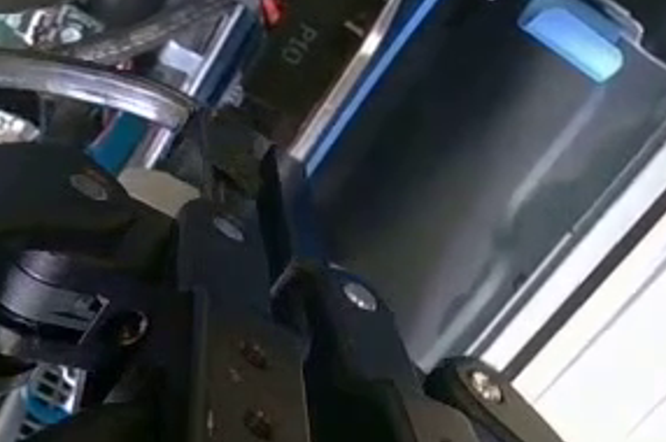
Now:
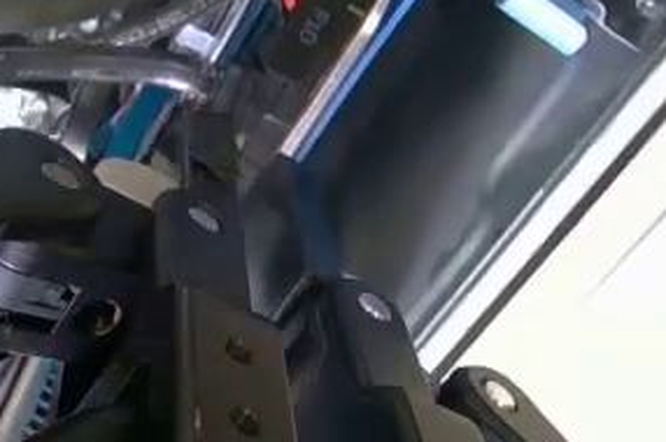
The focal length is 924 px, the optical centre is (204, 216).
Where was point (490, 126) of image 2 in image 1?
[505, 155]
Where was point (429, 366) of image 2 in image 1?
hidden
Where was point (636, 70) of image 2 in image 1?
out of view
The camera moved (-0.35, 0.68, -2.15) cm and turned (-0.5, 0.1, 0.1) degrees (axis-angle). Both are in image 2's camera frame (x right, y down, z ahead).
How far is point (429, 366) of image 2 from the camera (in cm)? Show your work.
Same point in image 1: hidden, so can't triangulate
Depth by eye ≈ 19.1 cm
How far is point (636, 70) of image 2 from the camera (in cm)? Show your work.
Same point in image 1: out of view, so can't triangulate
Depth by eye ≈ 16.9 cm
